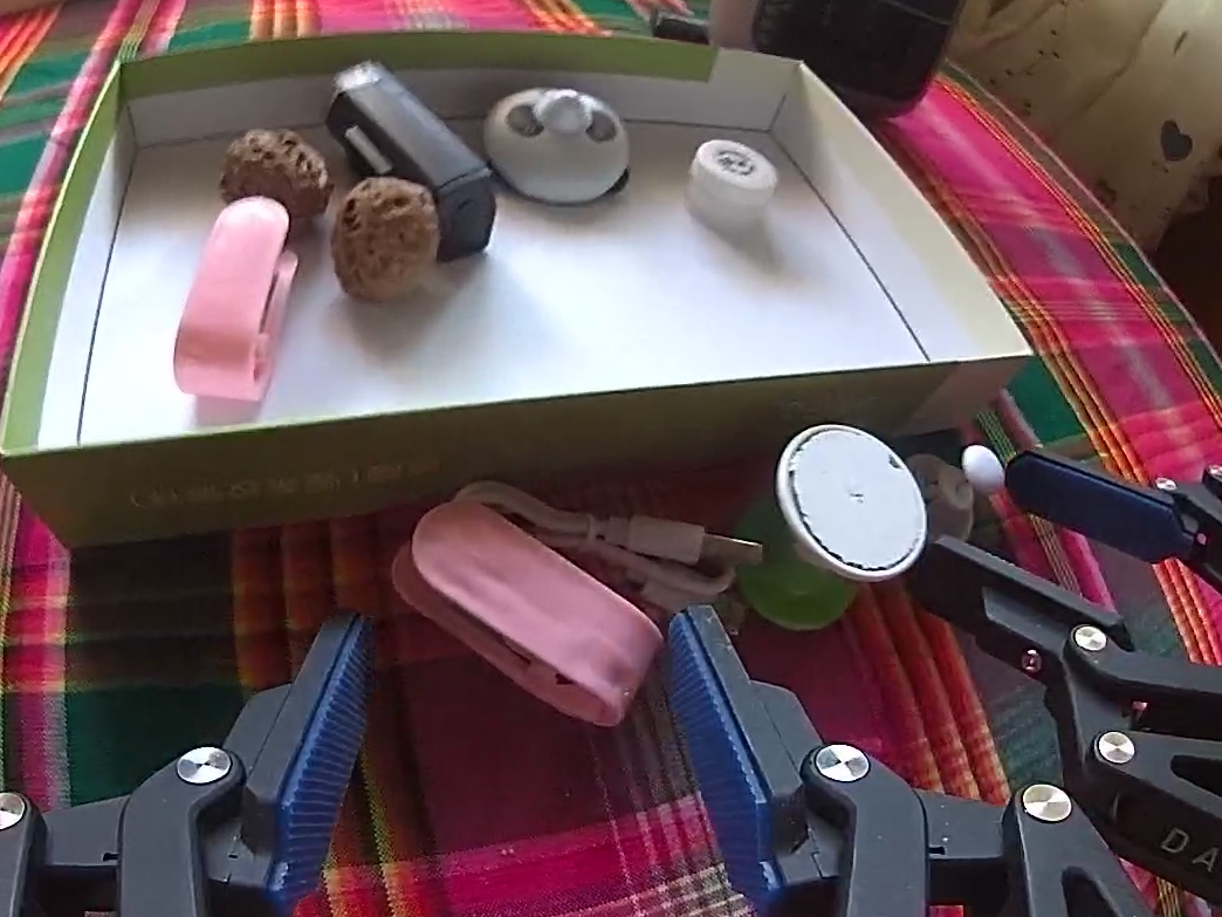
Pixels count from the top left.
Of the pink case at [548, 624] and the box at [612, 334], the more remote from the camera is the box.
The longest visible dimension of the pink case at [548, 624] is 0.05 meters.
